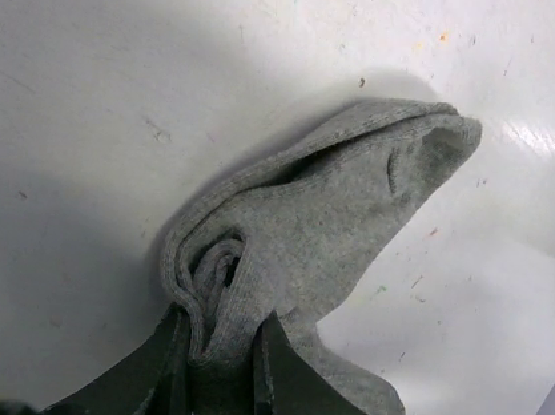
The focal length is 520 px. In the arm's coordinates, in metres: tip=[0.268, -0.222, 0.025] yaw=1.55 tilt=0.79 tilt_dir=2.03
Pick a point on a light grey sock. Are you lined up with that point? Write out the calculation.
Light grey sock: pixel (297, 224)
Where the gripper would land if lowered vertically: (192, 289)
Offset right in the image ~ 0.033 m
Offset up in the image ~ 0.016 m
Image right, in the arm's axes = (cos(yaw), sin(yaw)) = (cos(1.55), sin(1.55)) = (0.021, 1.000)
Image up, in the arm's axes = (-sin(yaw), cos(yaw)) = (-1.000, 0.021)
Move = offset right * image right + offset up * image up = 0.033 * (0.021, 1.000) + 0.016 * (-1.000, 0.021) = (-0.015, 0.033) m
Goal = tip + move = (0.268, -0.222) + (-0.015, 0.033) = (0.253, -0.189) m
Length of the move = sqrt((-0.015)**2 + 0.033**2) = 0.036 m
Lined up (within 0.02 m)? 0.036 >= 0.02, so no
